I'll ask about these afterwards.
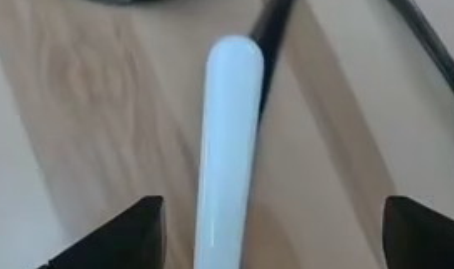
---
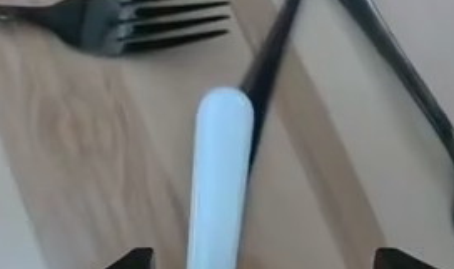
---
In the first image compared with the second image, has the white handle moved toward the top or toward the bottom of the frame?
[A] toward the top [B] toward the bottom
[A] toward the top
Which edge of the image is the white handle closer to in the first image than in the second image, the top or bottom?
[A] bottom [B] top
[B] top
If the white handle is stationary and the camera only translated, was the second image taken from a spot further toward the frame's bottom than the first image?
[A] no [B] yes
[A] no
